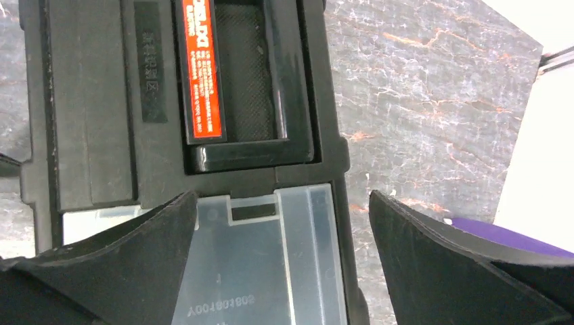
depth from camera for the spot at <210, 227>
0.155 metres
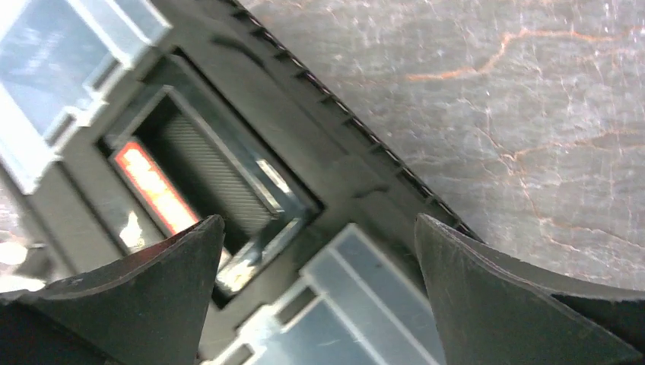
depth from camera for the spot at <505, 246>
0.323 metres
